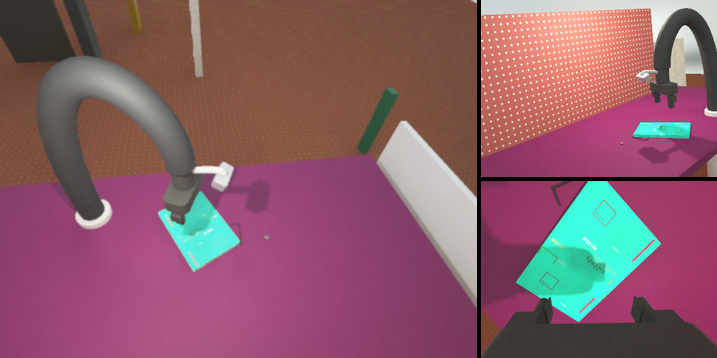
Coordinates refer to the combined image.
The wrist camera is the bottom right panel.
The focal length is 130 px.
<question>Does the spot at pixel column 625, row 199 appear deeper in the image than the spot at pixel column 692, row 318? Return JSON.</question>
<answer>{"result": false}</answer>
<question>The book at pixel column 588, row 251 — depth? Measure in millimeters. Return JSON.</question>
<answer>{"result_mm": 206}</answer>
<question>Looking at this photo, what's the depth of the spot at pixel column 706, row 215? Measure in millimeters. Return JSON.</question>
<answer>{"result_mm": 228}</answer>
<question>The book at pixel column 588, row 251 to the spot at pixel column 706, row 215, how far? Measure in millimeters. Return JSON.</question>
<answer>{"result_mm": 190}</answer>
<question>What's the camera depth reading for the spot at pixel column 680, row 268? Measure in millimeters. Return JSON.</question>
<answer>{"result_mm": 254}</answer>
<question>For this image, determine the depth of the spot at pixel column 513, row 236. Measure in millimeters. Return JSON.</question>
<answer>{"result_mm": 192}</answer>
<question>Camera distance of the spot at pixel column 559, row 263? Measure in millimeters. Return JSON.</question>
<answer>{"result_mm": 205}</answer>
